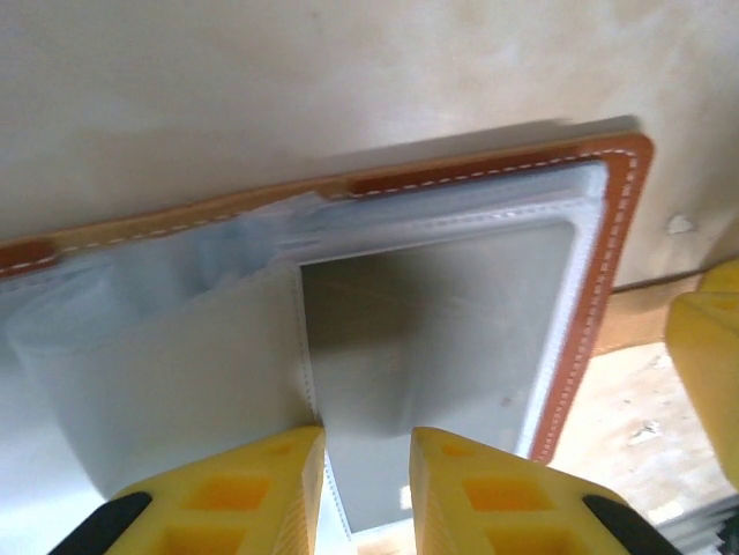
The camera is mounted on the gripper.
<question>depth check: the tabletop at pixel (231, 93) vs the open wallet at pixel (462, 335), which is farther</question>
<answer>open wallet</answer>
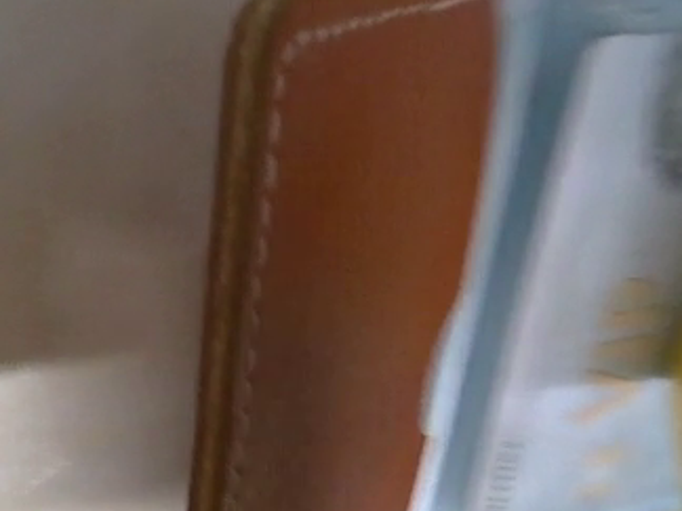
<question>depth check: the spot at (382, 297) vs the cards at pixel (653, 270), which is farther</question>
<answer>cards at pixel (653, 270)</answer>
